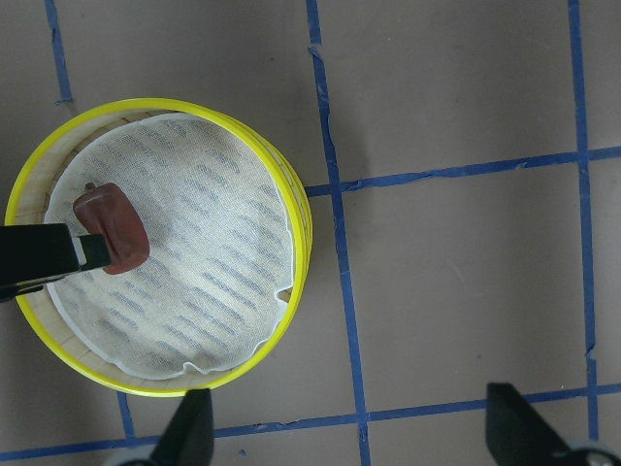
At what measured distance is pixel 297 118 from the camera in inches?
16.76

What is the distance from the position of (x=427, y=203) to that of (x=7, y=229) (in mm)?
339

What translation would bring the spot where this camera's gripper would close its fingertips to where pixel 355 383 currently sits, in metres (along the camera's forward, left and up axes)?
(0.300, -0.032, -0.096)

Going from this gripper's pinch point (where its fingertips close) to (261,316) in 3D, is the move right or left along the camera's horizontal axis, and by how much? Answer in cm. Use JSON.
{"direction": "left", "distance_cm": 5.2}

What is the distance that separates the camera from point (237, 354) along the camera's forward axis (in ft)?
1.183

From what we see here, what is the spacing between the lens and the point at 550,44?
0.412 m

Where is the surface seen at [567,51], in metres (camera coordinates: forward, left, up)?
(0.412, -0.234, 0.166)

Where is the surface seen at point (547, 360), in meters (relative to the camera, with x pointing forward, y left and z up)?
(0.453, -0.236, -0.128)

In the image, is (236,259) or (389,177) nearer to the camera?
(236,259)

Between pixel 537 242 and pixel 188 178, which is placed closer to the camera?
pixel 188 178

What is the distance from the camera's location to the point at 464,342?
1.483ft

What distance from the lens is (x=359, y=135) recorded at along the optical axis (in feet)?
1.399

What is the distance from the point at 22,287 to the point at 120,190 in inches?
4.33

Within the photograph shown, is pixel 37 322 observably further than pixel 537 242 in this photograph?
No

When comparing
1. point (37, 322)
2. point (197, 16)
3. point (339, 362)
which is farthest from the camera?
point (339, 362)

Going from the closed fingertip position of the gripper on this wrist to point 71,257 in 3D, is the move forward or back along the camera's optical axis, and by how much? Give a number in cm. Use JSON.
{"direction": "forward", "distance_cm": 8.6}

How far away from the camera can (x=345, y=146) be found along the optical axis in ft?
1.404

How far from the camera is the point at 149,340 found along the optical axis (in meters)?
0.364

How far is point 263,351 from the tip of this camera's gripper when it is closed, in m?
0.180

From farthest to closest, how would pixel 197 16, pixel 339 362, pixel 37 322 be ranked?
pixel 339 362 > pixel 197 16 > pixel 37 322

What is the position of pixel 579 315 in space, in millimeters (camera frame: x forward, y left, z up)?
(446, -264, -81)

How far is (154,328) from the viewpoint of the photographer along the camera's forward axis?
1.193ft

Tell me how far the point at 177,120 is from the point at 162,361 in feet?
0.621

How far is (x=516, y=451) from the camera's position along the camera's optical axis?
0.124 m

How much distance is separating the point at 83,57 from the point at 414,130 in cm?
31.8

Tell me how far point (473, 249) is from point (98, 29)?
0.411 m

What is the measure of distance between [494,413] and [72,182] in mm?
324
